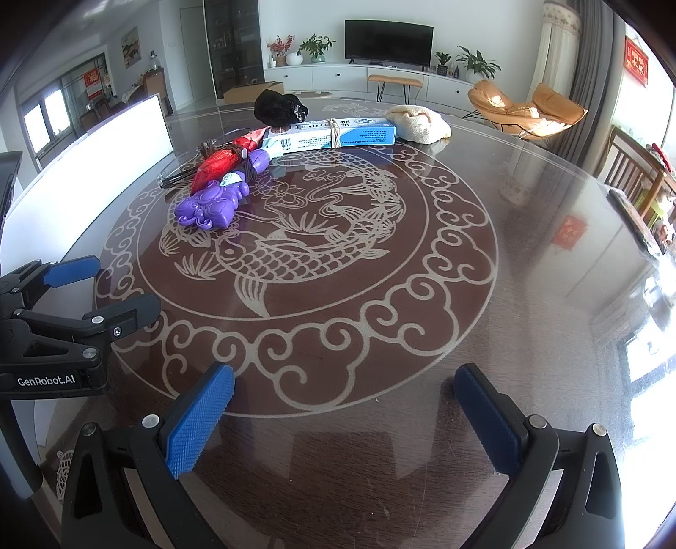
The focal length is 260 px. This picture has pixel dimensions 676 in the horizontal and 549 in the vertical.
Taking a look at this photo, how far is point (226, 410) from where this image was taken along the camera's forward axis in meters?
0.098

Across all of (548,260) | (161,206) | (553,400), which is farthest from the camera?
(161,206)

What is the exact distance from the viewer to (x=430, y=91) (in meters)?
1.937

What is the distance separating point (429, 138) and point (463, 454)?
0.943ft

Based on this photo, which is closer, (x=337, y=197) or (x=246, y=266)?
(x=246, y=266)

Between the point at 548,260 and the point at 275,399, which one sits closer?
the point at 275,399

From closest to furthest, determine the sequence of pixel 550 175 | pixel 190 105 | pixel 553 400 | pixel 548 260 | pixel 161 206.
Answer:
pixel 553 400 → pixel 548 260 → pixel 161 206 → pixel 550 175 → pixel 190 105

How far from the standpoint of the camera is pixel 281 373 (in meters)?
0.111

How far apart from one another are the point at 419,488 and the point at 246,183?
242 mm

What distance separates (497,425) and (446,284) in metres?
0.092

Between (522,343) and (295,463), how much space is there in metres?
0.131

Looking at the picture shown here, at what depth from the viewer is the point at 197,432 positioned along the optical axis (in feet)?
0.215

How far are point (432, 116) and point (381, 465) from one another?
11.94 inches

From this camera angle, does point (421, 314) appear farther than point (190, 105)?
No

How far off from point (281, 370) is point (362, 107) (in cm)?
43.1

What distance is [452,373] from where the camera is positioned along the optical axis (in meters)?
0.108

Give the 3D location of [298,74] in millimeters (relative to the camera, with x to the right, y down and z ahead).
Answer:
(-442, -2198, 2198)

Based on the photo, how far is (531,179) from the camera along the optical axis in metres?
0.242

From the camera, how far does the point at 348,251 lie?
0.158 metres

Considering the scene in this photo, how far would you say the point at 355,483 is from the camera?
0.079 m

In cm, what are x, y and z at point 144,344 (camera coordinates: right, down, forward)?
(-11.4, 3.9, 11.8)

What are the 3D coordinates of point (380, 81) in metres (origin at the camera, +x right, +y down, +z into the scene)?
(0.401, -1.895, 2.009)

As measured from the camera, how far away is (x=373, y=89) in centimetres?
212.2
